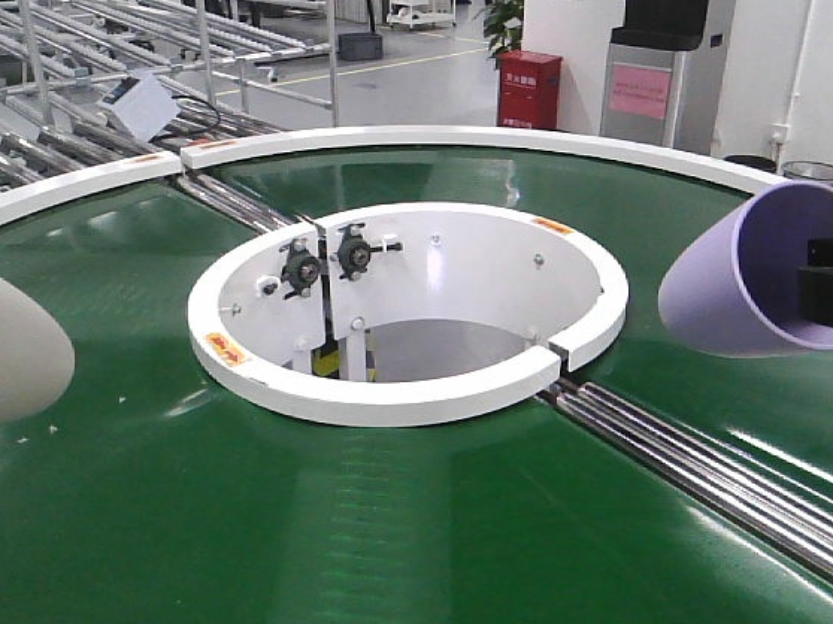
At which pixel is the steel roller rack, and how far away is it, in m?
(130, 64), 2.380 m
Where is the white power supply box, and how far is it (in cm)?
(141, 102), 199.2 cm
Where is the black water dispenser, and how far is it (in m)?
(666, 78), 3.314 m
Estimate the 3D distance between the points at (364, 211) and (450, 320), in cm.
27.2
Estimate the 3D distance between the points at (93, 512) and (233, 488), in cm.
13.4
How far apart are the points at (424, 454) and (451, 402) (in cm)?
6.7
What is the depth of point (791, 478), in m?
0.769
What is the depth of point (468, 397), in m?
0.827
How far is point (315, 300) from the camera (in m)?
1.292
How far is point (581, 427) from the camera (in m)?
0.840
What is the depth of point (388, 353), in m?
2.462
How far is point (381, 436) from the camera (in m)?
0.810
